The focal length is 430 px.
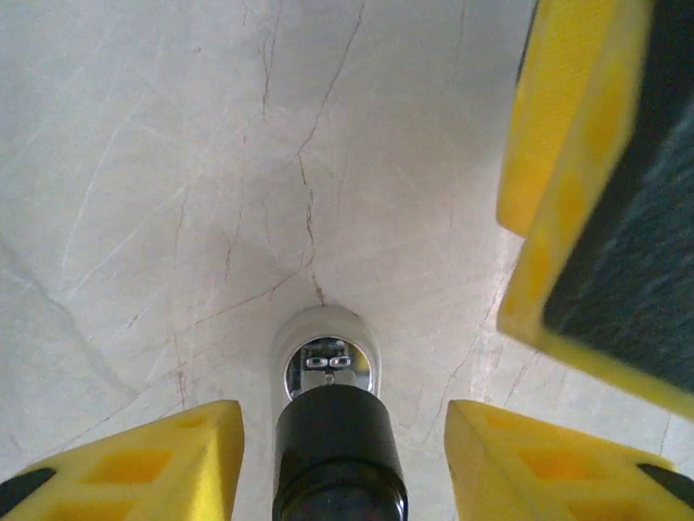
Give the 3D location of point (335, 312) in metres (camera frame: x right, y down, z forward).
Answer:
(-0.002, 0.017, 0.142)

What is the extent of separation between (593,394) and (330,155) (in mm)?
133

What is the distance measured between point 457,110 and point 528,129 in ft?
0.17

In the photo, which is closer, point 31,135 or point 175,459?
point 175,459

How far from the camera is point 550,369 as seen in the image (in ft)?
0.51

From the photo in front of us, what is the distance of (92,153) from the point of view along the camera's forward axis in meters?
0.13

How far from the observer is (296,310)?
0.14m

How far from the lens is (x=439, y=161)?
14.1cm

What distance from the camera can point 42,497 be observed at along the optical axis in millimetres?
56

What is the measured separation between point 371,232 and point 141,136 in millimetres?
78

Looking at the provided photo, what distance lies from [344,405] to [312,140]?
0.08 m

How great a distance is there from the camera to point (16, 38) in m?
0.12

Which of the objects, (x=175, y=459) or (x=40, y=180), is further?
(x=40, y=180)

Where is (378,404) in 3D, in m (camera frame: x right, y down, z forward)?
(0.009, 0.035, 0.105)

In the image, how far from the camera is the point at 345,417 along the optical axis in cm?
9.5

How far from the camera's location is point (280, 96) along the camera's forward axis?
0.13 metres

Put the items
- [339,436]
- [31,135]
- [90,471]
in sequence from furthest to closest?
[31,135] → [339,436] → [90,471]
